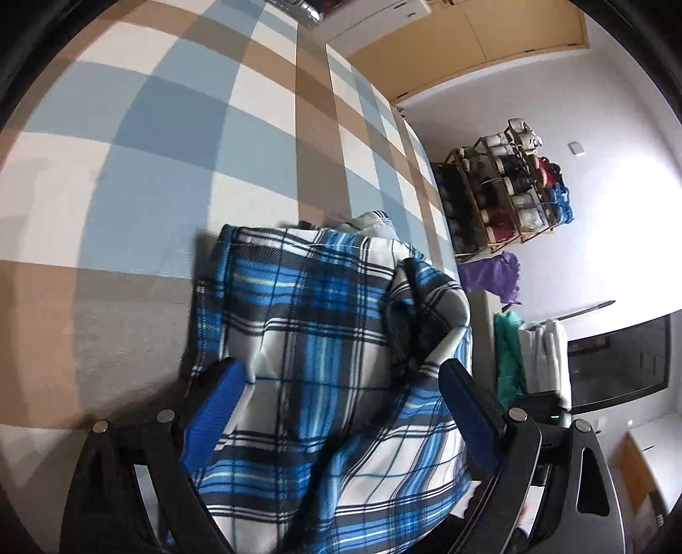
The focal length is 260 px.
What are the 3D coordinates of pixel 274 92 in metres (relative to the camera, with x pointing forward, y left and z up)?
(0.185, 0.060, 0.183)

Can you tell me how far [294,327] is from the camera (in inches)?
4.96

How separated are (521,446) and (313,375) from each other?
0.10m

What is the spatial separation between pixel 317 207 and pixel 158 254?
5.06 inches

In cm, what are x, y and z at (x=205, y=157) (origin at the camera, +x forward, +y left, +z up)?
(12.7, 8.0, 8.0)

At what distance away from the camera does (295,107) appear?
8.06 inches

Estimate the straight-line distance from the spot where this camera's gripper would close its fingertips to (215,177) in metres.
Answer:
0.13

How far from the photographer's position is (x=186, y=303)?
110 millimetres

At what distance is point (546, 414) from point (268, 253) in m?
0.33

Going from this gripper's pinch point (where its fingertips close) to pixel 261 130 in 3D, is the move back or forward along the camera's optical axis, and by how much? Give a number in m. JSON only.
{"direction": "forward", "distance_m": 0.036}

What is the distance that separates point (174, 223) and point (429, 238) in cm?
35.4

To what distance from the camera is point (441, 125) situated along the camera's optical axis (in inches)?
66.81

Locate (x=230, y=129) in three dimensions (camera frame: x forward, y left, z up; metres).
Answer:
(0.144, 0.075, 0.111)

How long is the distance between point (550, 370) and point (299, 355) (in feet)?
1.61

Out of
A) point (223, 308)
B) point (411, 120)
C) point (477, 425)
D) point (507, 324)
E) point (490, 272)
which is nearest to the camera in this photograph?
point (477, 425)

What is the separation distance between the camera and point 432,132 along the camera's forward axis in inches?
68.74

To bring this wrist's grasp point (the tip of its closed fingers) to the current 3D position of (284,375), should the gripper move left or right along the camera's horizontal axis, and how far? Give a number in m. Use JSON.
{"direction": "left", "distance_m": 0.026}

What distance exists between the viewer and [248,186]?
0.497 feet

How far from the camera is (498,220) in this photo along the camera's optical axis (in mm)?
1241

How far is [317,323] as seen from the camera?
0.13m

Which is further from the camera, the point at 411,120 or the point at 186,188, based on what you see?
the point at 411,120

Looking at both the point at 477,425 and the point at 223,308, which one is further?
the point at 223,308

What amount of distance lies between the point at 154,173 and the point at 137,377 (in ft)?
0.33

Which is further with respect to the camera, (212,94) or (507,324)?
(507,324)

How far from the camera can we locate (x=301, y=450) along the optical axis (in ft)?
0.36

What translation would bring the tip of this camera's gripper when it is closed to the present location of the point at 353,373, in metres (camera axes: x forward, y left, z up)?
(0.002, -0.008, -0.009)

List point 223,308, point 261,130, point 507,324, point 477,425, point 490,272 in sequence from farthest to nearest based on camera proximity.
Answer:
point 490,272 → point 507,324 → point 261,130 → point 223,308 → point 477,425
